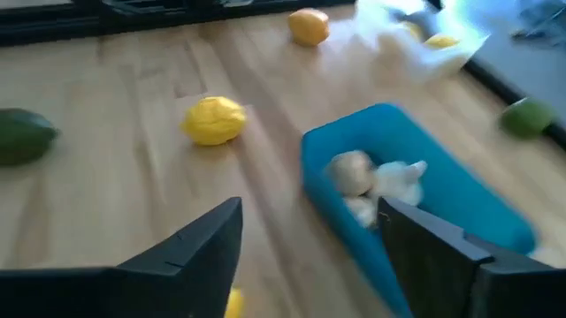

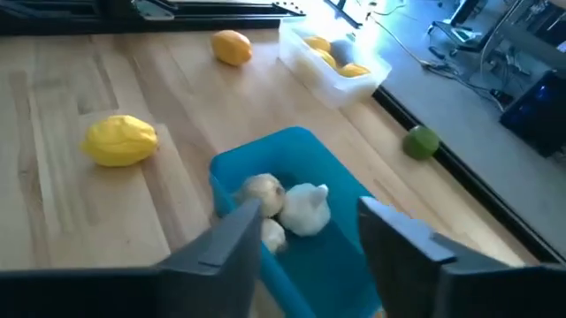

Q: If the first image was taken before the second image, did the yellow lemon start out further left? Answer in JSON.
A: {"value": "no"}
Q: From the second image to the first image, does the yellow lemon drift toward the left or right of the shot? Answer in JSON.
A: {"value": "right"}
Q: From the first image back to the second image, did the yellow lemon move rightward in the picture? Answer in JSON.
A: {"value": "no"}
